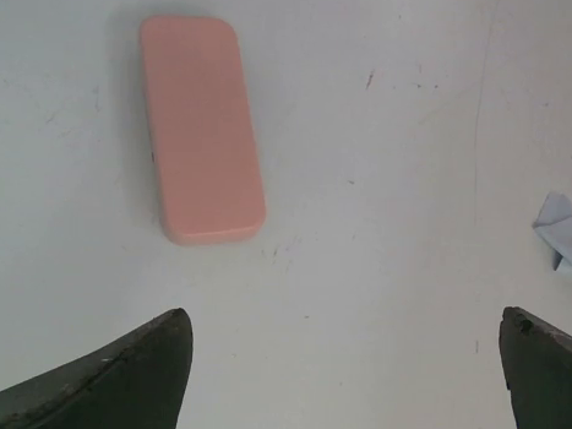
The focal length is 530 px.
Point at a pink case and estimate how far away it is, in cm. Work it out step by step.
Pixel: (201, 132)
Opposite edges: (184, 18), (219, 242)
Apparent size = sqrt((219 - 184)^2 + (242 - 18)^2) = 227 px
True size: about 16.6 cm
Depth = focal length * true size / apparent size = 530 * 16.6 / 227 = 38.8 cm
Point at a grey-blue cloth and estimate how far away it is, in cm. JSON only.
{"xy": [566, 232], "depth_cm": 50.2}
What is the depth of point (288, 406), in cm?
37.9
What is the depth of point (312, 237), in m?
0.41
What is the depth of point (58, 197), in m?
0.35
